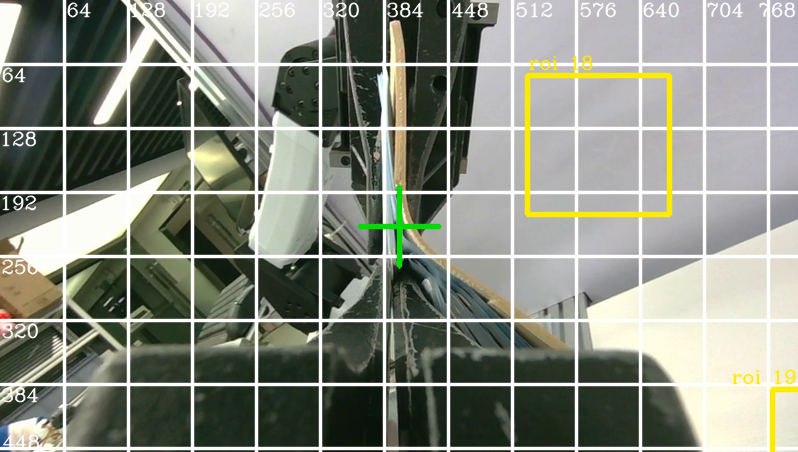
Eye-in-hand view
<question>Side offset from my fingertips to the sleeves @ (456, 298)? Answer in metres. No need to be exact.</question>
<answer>Right 0.02 m.</answer>
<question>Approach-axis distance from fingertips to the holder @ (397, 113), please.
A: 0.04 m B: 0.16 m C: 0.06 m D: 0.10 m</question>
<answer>C: 0.06 m</answer>
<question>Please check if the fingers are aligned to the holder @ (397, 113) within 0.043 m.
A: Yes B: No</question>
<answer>A: Yes</answer>
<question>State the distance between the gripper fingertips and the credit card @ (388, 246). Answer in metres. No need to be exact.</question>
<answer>0.01 m.</answer>
